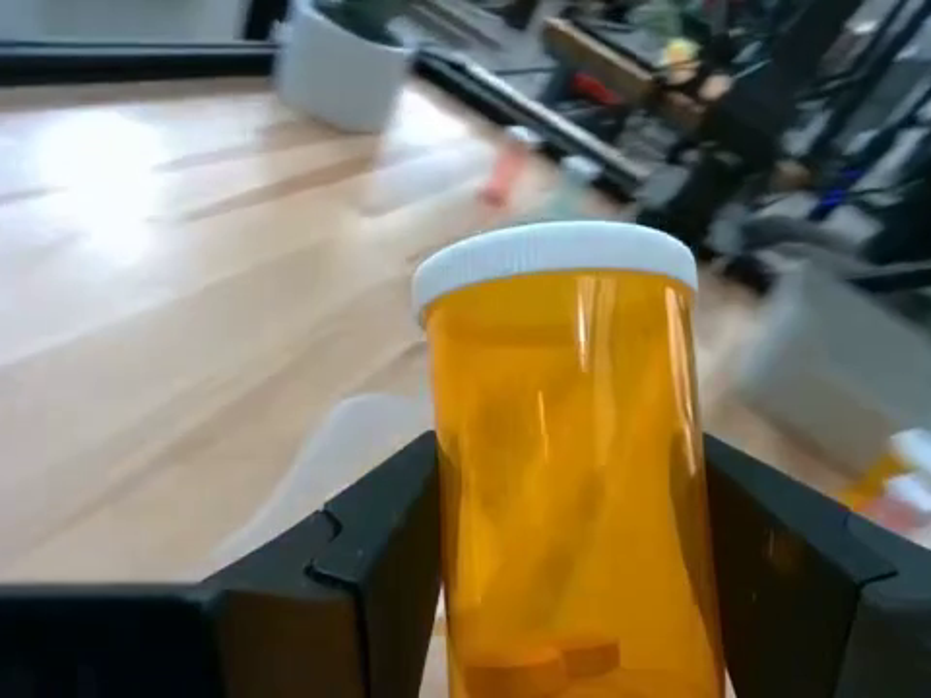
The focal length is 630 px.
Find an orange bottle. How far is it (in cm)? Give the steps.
Pixel: (553, 301)
Edge pixels: (441, 473), (698, 455)
Size in the image = sqrt((698 - 441)^2 + (473 - 455)^2) = 258 px
Physical size: about 3.5 cm
Distance = focal length * physical size / size in the image = 630 * 3.5 / 258 = 8.5 cm
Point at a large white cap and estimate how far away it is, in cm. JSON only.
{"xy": [561, 245], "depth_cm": 8.1}
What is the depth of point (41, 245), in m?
0.280
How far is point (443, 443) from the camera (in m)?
0.088
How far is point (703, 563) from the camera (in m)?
0.082
